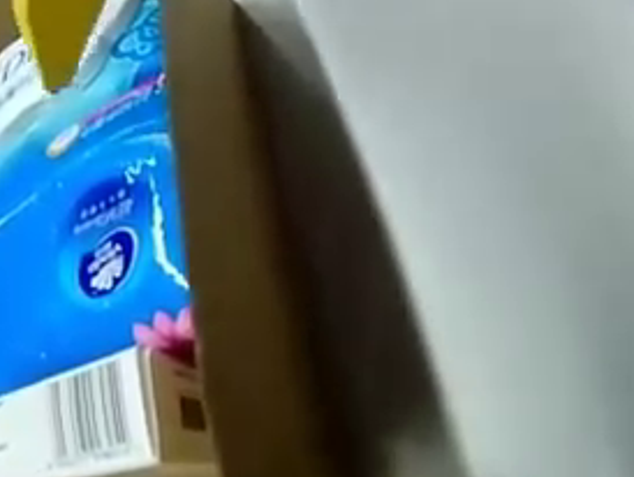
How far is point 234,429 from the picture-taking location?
0.272ft

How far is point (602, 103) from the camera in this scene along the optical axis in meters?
0.160

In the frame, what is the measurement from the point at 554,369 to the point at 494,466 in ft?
0.113

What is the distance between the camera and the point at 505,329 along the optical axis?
142 millimetres

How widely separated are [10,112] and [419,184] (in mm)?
174

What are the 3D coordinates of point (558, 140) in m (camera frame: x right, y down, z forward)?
(0.088, -0.037, 0.160)

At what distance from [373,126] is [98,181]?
104 mm

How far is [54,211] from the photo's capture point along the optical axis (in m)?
0.141

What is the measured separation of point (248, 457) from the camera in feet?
0.272

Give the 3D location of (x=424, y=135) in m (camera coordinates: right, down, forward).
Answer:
(0.040, -0.039, 0.177)

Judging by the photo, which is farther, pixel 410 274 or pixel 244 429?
pixel 410 274

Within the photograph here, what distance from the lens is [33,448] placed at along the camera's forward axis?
0.334 ft

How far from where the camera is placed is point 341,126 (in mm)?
190

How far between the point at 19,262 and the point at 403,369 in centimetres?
13.0

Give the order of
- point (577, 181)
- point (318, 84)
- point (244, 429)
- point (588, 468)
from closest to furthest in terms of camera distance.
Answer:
point (244, 429)
point (588, 468)
point (577, 181)
point (318, 84)

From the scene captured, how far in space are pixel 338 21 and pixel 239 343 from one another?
0.175 meters

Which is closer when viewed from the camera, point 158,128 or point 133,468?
point 133,468

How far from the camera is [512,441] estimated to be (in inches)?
5.03

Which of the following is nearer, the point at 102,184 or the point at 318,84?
the point at 102,184

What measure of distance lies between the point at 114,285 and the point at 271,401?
0.055m

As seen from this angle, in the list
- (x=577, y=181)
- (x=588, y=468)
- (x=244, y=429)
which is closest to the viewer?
(x=244, y=429)

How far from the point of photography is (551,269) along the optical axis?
0.473 ft

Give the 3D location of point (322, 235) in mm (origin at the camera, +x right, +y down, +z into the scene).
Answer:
(2, -1, 174)
